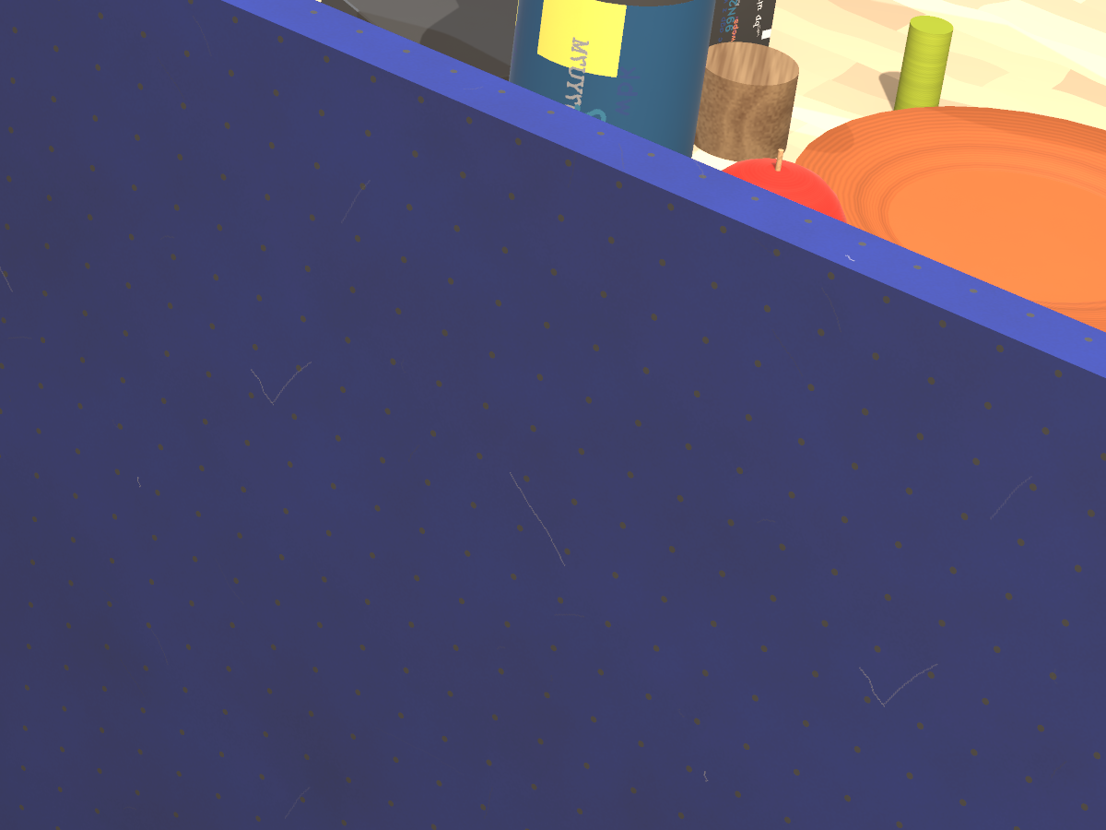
I'm checking: the cylinder located at (923,63) further than 99 cm from the camera? True or false?
Answer: True.
Check: the surface at (1054,293) nearer than 80 cm to camera? True or false?
Answer: False.
From the surface at (1018,190), how far is the cylinder located at (923,63)? Use a full sentence.
Answer: Going straight from the surface at (1018,190) to the cylinder located at (923,63) covers 9 cm.
camera distance: the surface at (1014,235) less than the surface at (722,529)? True or false?
Answer: False.
Range to the surface at (76,590)? Use a full sentence.
Answer: The picture puts the surface at (76,590) at a depth of 104 cm.
camera to the surface at (686,422) longer than camera to the surface at (1018,190)? True or false?
Answer: False.
Could you estimate how far the surface at (1066,155) is from the camera? Use a full sentence.
Answer: From the lens, the surface at (1066,155) is about 175 cm away.
